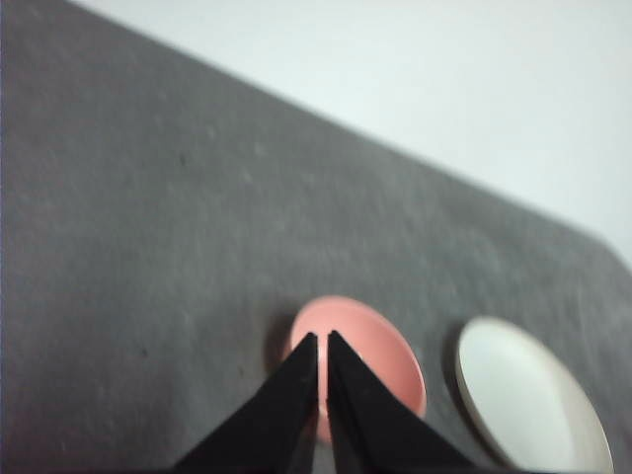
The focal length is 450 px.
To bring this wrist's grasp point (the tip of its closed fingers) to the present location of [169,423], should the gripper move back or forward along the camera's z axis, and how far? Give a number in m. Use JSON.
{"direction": "forward", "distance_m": 0.172}

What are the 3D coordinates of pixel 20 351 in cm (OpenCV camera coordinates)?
(-19.0, 7.1, 28.2)

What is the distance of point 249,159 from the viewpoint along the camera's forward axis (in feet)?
1.855

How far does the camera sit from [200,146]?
53.2 centimetres

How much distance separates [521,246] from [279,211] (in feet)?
1.690

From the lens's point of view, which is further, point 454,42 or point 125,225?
point 454,42

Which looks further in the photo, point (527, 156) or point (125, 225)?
point (527, 156)

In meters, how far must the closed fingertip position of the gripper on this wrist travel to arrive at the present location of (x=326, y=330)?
0.260

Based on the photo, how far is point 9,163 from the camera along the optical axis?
0.377 m

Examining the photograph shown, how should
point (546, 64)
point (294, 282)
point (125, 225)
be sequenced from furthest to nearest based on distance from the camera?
1. point (546, 64)
2. point (294, 282)
3. point (125, 225)

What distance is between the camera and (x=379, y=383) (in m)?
0.092

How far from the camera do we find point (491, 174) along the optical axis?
0.921 metres

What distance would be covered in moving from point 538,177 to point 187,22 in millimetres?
735

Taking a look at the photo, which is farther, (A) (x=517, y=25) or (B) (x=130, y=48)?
(A) (x=517, y=25)

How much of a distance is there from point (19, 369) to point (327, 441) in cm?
21.4

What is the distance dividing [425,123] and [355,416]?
79.9 centimetres

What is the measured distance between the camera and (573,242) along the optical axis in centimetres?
99.0

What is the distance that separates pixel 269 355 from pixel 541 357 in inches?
14.37

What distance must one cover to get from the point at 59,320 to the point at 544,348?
578 mm

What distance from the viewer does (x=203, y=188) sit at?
1.583 ft

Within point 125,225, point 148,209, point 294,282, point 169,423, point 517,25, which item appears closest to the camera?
point 169,423

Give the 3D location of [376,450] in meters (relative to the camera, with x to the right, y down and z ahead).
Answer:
(0.008, 0.033, 0.070)

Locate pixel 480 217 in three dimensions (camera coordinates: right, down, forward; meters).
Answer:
(0.286, -0.036, 0.820)

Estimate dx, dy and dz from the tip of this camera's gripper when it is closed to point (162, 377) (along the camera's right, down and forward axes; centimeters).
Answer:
(-11.3, 6.8, 19.0)

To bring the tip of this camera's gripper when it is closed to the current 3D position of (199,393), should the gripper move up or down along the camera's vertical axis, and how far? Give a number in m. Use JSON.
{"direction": "down", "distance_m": 0.081}

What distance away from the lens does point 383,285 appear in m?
0.521

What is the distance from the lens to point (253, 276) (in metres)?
0.426
